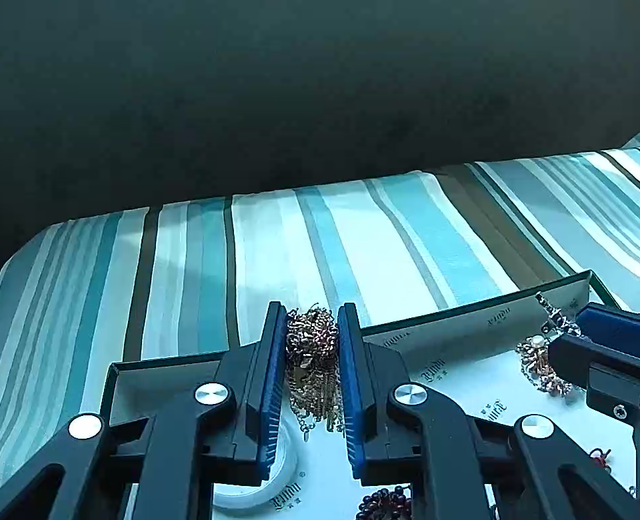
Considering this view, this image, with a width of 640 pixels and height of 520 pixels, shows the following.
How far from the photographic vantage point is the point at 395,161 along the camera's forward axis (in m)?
0.71

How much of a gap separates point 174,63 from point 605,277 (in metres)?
0.59

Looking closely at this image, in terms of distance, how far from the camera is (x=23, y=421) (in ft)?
0.79

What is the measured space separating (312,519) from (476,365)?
0.14 m

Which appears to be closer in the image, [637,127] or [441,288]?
[441,288]

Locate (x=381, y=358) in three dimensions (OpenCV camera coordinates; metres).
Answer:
(0.015, 0.025, 0.101)

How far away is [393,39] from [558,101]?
15.57 inches

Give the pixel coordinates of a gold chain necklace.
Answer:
(311,369)

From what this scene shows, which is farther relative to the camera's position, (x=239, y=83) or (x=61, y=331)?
(x=239, y=83)

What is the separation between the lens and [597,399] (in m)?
0.10

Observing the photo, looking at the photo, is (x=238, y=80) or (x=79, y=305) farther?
(x=238, y=80)

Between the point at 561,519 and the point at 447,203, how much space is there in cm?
37.6

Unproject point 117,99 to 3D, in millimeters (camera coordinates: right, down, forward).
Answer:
(-306, -236, 530)

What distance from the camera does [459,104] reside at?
0.65 meters

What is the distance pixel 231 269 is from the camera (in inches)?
13.76

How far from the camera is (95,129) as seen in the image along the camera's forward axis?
0.55m

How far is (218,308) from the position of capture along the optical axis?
0.32 m

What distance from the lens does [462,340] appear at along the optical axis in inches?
10.19
